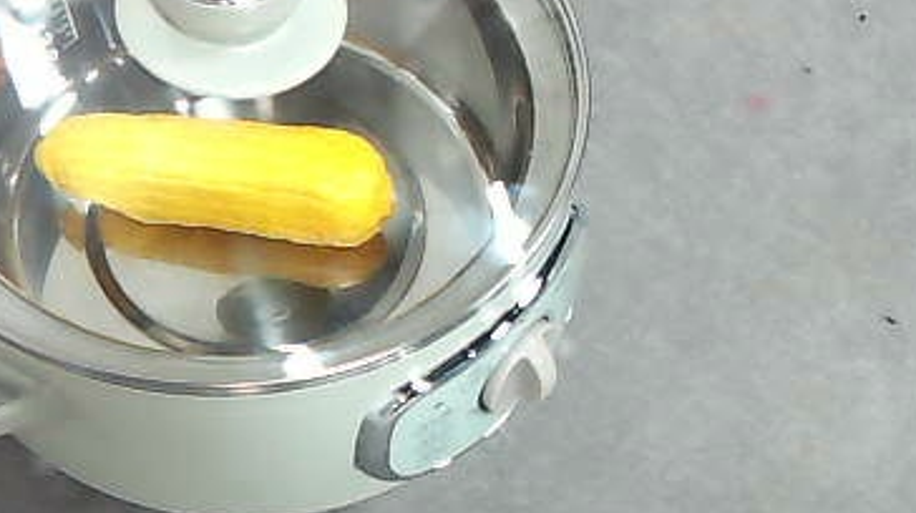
Input: As the frame is displayed, does the corn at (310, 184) sit down or up from the pot at (202, 373)?
Output: Up
Input: Does the corn measure over 0.09 meters across? Answer yes or no.
Output: No
Input: Picture the camera frozen in place: which way must the corn move to reach the horizontal centre of the image?
Output: Right
